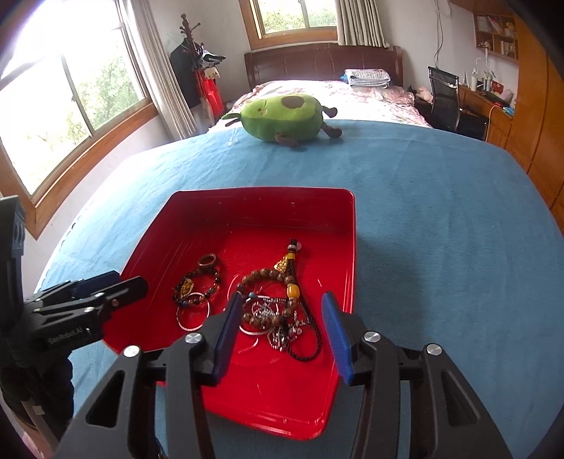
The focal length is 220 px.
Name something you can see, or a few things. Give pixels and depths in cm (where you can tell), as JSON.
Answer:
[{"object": "brown ring", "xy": [208, 261]}, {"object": "plush toy", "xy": [282, 118], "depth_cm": 39.1}, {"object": "wooden bead bracelet", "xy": [261, 279]}, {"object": "dark cord", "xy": [310, 339]}]

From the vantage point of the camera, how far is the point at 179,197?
286mm

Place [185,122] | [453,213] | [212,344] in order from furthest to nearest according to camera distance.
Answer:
[185,122] → [453,213] → [212,344]

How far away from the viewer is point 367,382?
0.200ft

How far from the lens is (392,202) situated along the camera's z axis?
0.284 m

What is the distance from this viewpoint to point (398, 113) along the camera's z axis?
4.151 ft

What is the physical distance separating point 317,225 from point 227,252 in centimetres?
12.3

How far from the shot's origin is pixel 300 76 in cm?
194.4

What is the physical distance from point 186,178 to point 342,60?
239.6 cm

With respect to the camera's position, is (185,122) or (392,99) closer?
(392,99)

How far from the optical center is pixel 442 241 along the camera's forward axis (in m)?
0.228

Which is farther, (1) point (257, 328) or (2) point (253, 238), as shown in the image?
(2) point (253, 238)

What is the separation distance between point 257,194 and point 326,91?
2.003 meters

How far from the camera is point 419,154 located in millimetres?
351

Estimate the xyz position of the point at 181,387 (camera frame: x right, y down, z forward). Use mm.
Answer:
(-30, 44, 49)

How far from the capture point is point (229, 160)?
0.442 meters

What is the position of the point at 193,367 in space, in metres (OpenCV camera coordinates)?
(-0.030, 0.043, 0.061)

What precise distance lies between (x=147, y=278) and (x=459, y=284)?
393 millimetres
